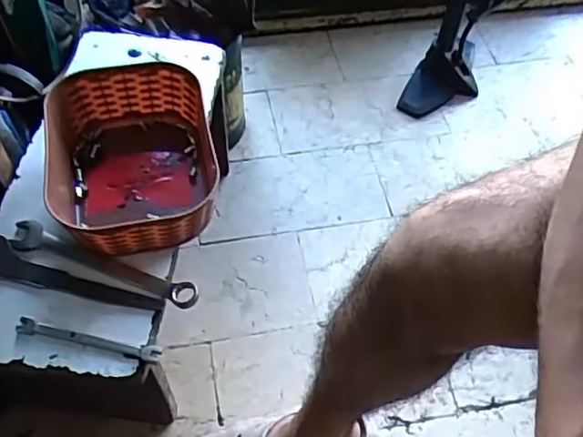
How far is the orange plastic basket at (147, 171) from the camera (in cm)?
61.9
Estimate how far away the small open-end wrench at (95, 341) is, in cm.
53.8
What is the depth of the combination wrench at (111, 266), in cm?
58.5
